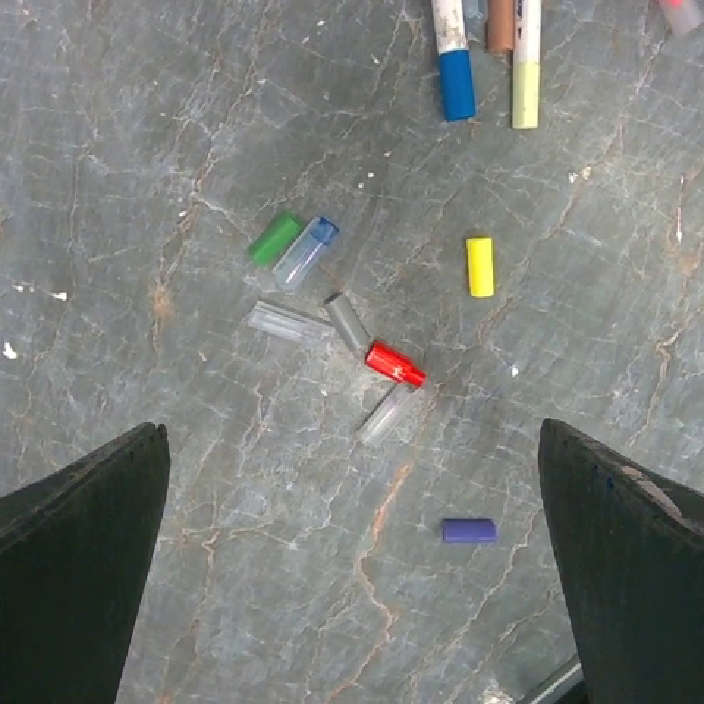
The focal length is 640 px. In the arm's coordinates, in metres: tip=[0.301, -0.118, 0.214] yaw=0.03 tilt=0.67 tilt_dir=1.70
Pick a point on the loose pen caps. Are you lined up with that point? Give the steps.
Loose pen caps: pixel (358, 330)
Going straight down, the gripper lands at: (383, 306)
Offset right in the image ≈ -0.013 m
Offset up in the image ≈ -0.012 m
Image right, in the arm's axes = (cos(yaw), sin(yaw)) = (cos(0.03), sin(0.03)) = (1.000, 0.030)
Image up, in the arm's axes = (-sin(yaw), cos(yaw)) = (-0.030, 1.000)
Move = offset right × image right + offset up × image up = -0.013 × (1.000, 0.030) + (-0.012) × (-0.030, 1.000) = (-0.013, -0.012) m
Target = tip + move = (0.301, -0.118) + (-0.013, -0.012) = (0.288, -0.130) m
Distance to move = √((-0.013)² + (-0.012)²) = 0.018 m
Lined up (within 0.02 m)? 0.018 < 0.02, so yes
